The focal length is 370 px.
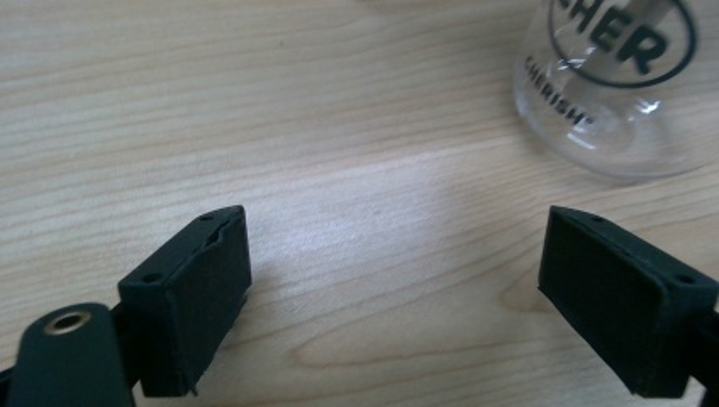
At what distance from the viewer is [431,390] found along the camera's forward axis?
0.093m

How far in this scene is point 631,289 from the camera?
6.5cm

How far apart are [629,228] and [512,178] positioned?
0.039m

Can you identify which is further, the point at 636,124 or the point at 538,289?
the point at 636,124

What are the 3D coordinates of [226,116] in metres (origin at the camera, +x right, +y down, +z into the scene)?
(-0.048, -0.032, 0.134)

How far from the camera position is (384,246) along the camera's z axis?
0.365ft

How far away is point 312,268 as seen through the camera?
107 mm

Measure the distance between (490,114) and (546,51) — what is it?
0.100 ft

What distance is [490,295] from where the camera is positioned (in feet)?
0.345

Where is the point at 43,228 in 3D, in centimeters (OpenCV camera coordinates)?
(-9.6, 0.7, 11.1)

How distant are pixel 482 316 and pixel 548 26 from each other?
0.088m

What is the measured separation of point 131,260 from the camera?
10.7 cm

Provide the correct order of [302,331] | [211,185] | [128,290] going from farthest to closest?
[211,185] → [302,331] → [128,290]

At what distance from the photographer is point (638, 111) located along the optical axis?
0.141 m

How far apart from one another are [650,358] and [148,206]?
13.0cm

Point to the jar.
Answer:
[613,107]

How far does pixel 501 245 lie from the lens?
0.112 m

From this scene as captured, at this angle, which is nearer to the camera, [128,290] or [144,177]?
[128,290]
